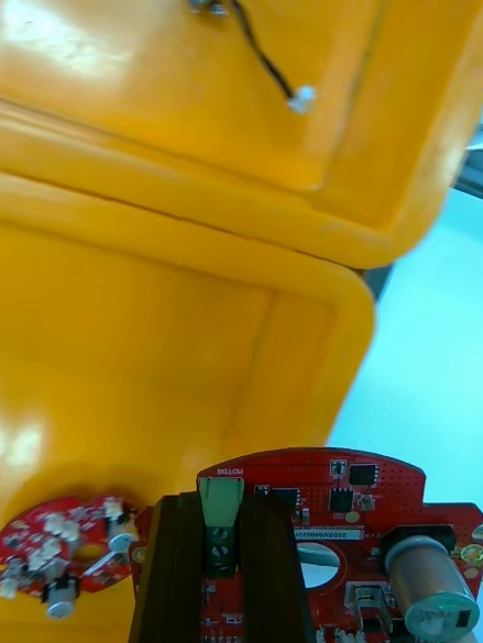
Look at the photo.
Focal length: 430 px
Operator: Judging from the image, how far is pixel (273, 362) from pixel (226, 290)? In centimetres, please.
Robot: 4.3 cm or so.
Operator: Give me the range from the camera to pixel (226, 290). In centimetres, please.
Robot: Roughly 22.1 cm.
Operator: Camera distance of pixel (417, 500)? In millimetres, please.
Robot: 114 mm or so.
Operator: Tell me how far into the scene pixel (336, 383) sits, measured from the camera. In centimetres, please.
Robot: Estimated at 17.6 cm.
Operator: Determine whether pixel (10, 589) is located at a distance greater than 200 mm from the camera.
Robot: yes
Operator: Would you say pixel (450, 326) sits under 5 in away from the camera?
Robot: no
